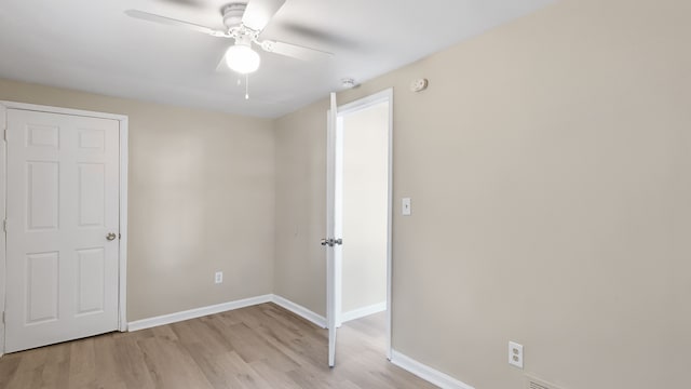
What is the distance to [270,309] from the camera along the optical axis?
3.99 metres

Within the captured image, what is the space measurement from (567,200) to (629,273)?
40 cm

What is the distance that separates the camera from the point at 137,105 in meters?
3.45

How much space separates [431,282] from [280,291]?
2261mm

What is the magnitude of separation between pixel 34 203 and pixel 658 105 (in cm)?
420

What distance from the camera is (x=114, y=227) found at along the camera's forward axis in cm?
335

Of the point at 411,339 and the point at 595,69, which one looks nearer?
the point at 595,69

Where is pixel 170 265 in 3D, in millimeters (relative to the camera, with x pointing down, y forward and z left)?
(721, 3648, 1789)

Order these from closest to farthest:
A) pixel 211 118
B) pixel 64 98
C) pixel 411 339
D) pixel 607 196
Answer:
pixel 607 196
pixel 411 339
pixel 64 98
pixel 211 118

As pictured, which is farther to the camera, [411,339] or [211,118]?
[211,118]

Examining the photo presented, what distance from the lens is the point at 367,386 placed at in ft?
7.93

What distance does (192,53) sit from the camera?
2.33m

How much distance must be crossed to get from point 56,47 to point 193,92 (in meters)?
1.06

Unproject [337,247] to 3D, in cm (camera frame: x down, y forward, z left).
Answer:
(50, 337, 8)

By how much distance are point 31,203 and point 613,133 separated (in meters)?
4.07

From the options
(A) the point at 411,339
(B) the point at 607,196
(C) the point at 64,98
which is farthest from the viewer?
(C) the point at 64,98

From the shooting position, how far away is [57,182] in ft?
10.1

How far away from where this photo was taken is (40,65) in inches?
101

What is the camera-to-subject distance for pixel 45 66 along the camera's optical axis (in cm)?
258

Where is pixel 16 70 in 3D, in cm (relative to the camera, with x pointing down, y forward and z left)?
(-93, 268, 246)

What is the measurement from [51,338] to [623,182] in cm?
423

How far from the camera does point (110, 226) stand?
333cm

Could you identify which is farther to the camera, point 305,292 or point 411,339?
point 305,292
